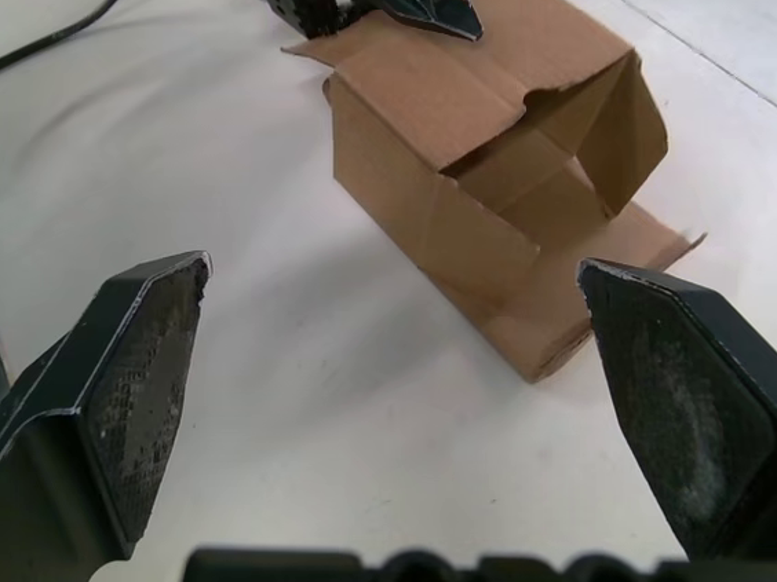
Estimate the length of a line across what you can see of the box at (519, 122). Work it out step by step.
Real span ≈ 11.5 cm
Opposite edges: (393, 238), (615, 35)
Span in pixels = √((615 - 393)² + (238 - 35)²) = 301 px
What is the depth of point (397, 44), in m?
0.21
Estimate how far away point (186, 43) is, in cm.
30.2
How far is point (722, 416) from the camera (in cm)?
6.4
